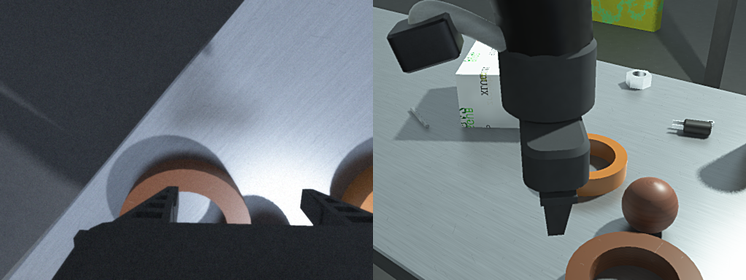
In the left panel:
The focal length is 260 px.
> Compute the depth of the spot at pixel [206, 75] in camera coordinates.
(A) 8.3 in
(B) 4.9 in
A
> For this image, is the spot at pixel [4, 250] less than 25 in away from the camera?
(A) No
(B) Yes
A
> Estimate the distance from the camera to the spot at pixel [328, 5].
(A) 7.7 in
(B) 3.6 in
A
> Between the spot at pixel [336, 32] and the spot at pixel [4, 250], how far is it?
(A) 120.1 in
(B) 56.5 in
B
